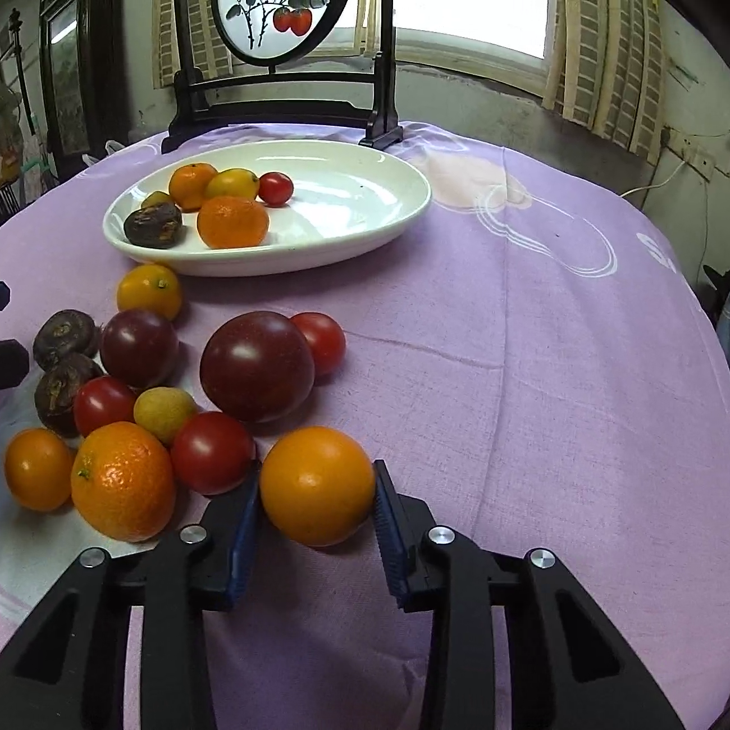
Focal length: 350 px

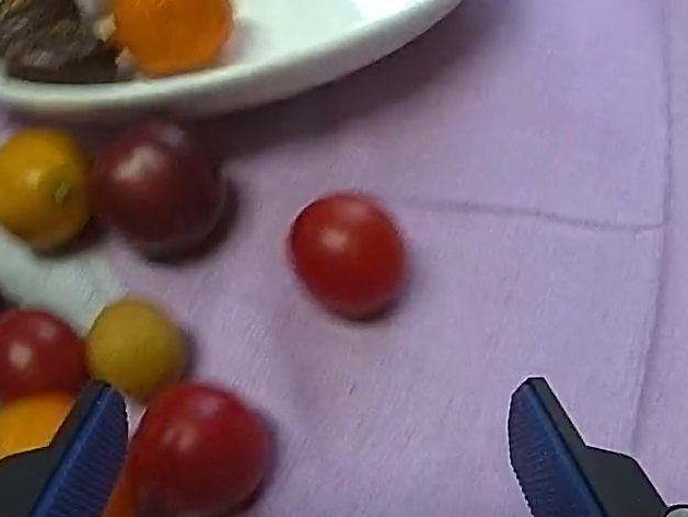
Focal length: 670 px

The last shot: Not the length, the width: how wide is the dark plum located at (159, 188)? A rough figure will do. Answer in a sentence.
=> A grasp on the dark plum located at (159, 188) requires a jaw opening of about 40 millimeters.
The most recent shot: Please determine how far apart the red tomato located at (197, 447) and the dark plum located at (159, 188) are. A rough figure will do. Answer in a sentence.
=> The straight-line distance between the red tomato located at (197, 447) and the dark plum located at (159, 188) is 73 millimeters.
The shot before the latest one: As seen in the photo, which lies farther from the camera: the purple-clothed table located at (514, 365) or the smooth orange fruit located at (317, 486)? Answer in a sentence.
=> Comparing the purple-clothed table located at (514, 365) with the smooth orange fruit located at (317, 486), the object at greater depth is the purple-clothed table.
